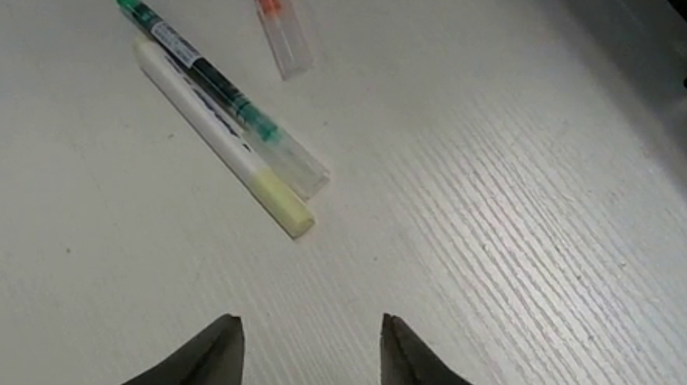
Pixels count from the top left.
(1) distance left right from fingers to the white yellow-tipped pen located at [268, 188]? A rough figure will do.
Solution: The lateral move that lines the hand up with the white yellow-tipped pen located at [268, 188] is 2 centimeters to the left.
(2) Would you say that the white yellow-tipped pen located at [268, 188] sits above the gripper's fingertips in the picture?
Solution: Yes.
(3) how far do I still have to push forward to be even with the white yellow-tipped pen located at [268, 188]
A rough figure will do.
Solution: The forward distance from the fingertips along the tool axis to the white yellow-tipped pen located at [268, 188] is 11 centimeters.
